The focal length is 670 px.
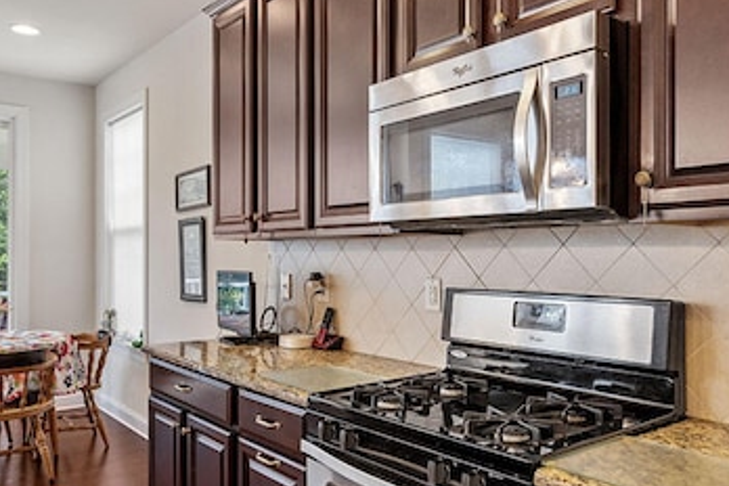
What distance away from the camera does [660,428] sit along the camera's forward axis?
157 centimetres

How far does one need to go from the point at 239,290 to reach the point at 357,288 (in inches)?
37.4

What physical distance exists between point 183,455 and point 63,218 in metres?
3.67

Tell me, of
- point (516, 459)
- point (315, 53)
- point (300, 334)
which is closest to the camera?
point (516, 459)

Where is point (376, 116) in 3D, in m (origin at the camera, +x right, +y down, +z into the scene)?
(0.03, -0.38, 2.02)

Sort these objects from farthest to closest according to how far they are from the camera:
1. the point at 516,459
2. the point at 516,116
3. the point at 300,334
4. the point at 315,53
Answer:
the point at 300,334
the point at 315,53
the point at 516,116
the point at 516,459

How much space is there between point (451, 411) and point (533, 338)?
0.40 m

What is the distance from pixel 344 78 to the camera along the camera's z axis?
2.27 meters

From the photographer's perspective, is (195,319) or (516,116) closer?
(516,116)

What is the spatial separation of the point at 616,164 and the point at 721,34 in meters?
0.31

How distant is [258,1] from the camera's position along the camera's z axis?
108 inches

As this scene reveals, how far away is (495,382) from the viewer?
2006 millimetres

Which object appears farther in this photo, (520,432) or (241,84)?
(241,84)

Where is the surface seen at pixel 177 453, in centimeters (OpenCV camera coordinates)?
(-73, 82, 254)

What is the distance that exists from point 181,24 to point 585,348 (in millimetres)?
3361

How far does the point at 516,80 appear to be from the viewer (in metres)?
1.61

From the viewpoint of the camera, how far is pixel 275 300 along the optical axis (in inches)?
128

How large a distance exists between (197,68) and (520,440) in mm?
3312

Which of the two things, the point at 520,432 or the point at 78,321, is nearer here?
the point at 520,432

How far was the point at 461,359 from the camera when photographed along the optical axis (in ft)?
7.00

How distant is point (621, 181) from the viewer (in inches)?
58.4

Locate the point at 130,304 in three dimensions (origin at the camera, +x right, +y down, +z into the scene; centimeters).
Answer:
(-179, 48, 504)

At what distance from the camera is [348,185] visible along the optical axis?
225 centimetres
